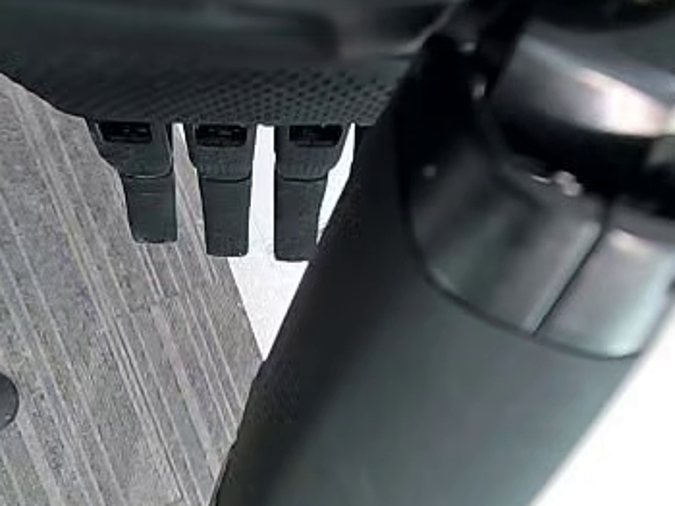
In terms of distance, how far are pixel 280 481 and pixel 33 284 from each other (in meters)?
0.59

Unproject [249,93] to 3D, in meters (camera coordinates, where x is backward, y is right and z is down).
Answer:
(-0.076, -0.012, -0.021)

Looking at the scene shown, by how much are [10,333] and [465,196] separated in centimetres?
60.9

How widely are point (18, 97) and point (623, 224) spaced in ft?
2.22

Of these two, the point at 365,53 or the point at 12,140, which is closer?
the point at 365,53

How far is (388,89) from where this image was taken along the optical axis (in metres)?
0.07

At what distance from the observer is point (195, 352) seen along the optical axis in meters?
0.65

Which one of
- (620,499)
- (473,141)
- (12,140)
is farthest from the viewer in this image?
(12,140)

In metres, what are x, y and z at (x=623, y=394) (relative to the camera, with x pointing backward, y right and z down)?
(-0.352, 0.163, 0.083)

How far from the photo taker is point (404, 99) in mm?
54

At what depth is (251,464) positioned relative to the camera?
0.222 ft

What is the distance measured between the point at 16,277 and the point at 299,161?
1.770 ft

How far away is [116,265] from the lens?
0.62 m

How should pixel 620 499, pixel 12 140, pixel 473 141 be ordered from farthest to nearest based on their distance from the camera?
pixel 12 140, pixel 620 499, pixel 473 141

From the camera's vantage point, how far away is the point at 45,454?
0.54 meters

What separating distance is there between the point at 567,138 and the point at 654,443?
0.35m

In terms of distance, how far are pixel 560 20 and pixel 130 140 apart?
87 mm

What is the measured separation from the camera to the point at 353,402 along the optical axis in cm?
5.7

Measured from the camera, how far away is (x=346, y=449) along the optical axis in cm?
6.0

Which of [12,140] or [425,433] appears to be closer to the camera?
[425,433]

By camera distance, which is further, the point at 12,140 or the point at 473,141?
the point at 12,140

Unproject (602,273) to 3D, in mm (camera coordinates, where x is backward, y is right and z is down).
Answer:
(-50, 21, 2)

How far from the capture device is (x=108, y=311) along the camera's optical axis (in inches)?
23.82
